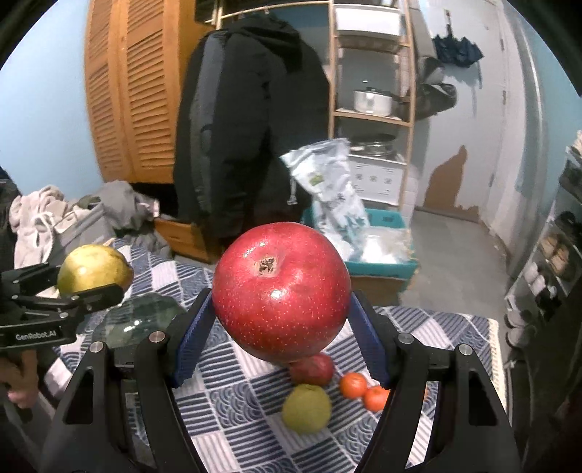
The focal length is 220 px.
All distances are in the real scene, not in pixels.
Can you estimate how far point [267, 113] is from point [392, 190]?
Roughly 50.0 centimeters
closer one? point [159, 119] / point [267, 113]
Point [267, 113]
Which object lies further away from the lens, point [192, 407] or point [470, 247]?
Point [470, 247]
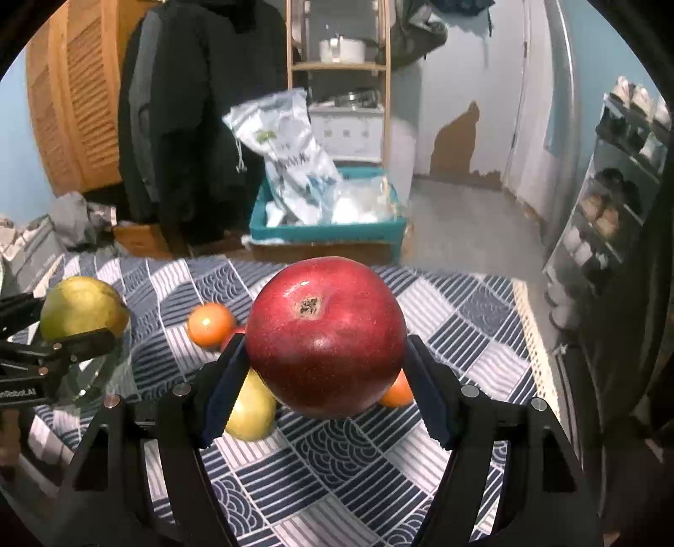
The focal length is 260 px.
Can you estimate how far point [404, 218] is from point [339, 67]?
Roughly 49.0 centimeters
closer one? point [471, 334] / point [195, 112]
Point [471, 334]
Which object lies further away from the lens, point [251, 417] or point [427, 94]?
Point [427, 94]
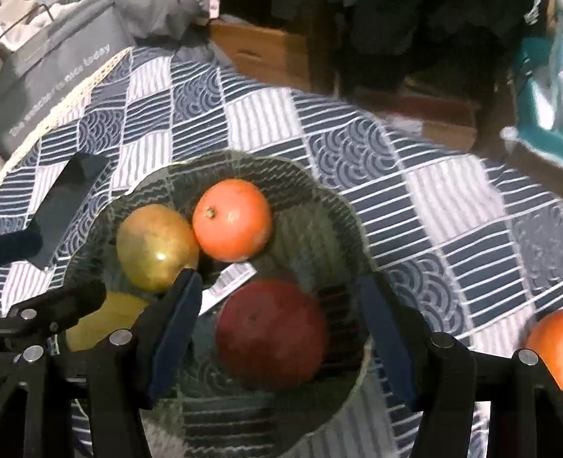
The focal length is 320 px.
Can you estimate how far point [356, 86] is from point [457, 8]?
Roughly 34.5 centimeters
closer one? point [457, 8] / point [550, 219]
Point [550, 219]
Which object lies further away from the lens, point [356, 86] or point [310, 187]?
Point [356, 86]
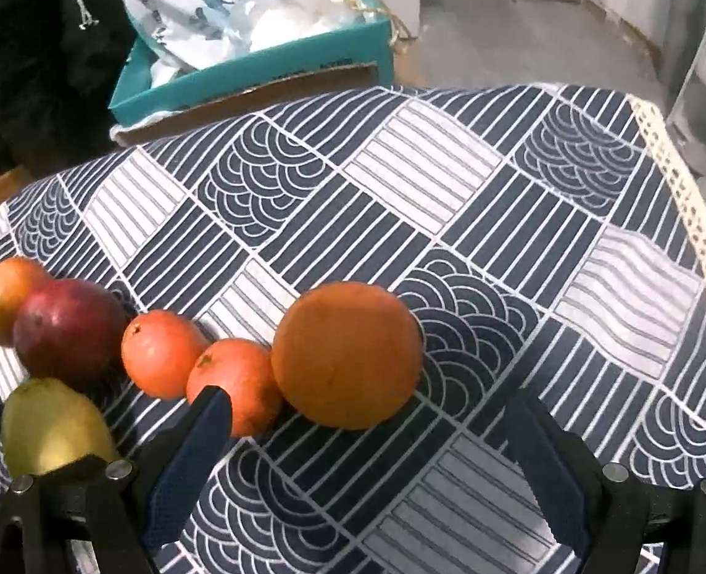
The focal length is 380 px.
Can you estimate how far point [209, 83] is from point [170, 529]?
Roughly 42.8 centimeters
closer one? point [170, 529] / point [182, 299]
Point [170, 529]
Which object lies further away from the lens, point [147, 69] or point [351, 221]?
Point [147, 69]
